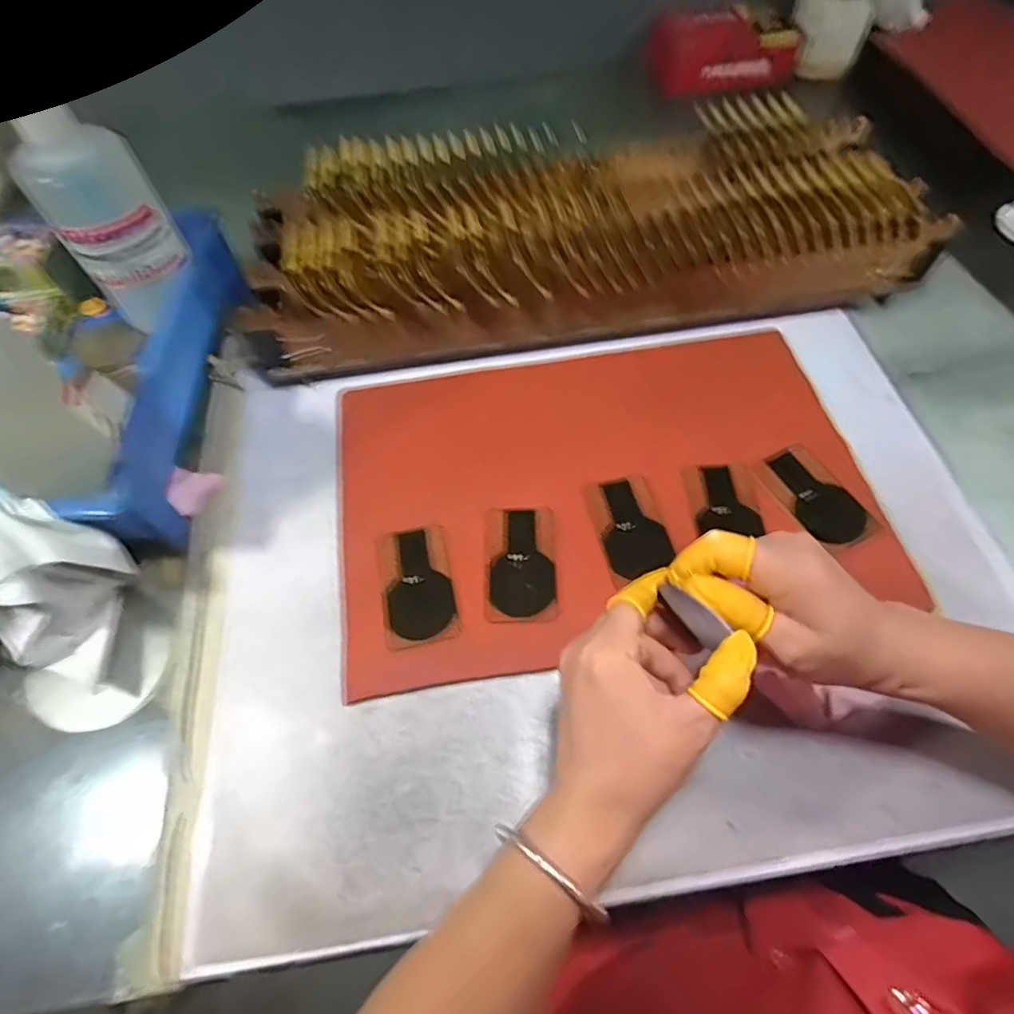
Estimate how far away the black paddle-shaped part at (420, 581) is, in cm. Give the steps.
Endpoints: (408, 530), (425, 641)
Real size ≈ 7.7 cm
Size in pixels = √((425 - 408)² + (641 - 530)²) = 112 px
Focal length ≈ 560 px
Distance = focal length × real size / size in pixels = 560 × 7.7 / 112 = 38.5 cm
